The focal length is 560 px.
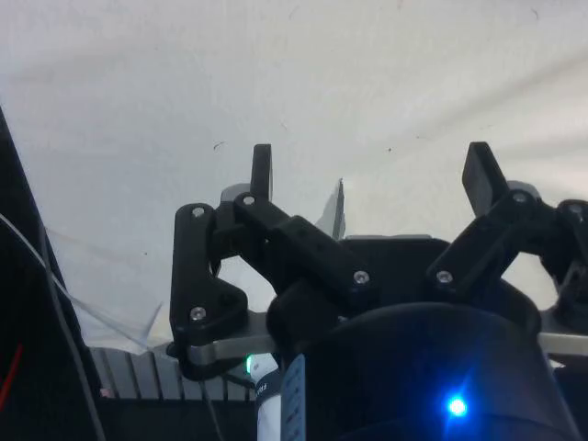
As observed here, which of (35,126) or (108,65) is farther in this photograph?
(35,126)

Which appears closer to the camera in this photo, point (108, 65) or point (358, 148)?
point (108, 65)

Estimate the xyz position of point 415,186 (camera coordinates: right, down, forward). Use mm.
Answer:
(146, -53, 683)

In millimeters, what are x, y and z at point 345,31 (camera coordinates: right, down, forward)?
(48, -193, 545)

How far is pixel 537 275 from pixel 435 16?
42.8cm

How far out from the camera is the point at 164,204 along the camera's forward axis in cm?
70.6

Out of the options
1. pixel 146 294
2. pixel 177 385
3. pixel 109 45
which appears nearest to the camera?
pixel 109 45

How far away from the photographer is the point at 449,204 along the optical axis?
0.704m

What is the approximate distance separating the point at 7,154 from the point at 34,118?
0.226ft

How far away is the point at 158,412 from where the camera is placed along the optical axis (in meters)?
1.089

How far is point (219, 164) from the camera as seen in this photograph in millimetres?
661

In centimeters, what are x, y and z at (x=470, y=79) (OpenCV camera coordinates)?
(18.0, -15.6, 58.1)

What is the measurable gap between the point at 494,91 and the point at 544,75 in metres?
0.049

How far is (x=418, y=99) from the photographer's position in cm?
59.8

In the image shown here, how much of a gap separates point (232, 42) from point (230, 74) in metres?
0.035

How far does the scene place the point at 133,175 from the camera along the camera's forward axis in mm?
672

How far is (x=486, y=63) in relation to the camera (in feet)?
1.867

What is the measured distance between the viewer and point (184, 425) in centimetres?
113.8

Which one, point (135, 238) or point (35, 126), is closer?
point (35, 126)

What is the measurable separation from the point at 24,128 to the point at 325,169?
0.341 m

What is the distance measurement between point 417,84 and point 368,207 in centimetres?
17.6

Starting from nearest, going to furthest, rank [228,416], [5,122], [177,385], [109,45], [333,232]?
[109,45] → [5,122] → [333,232] → [177,385] → [228,416]

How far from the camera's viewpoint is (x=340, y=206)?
0.706 m
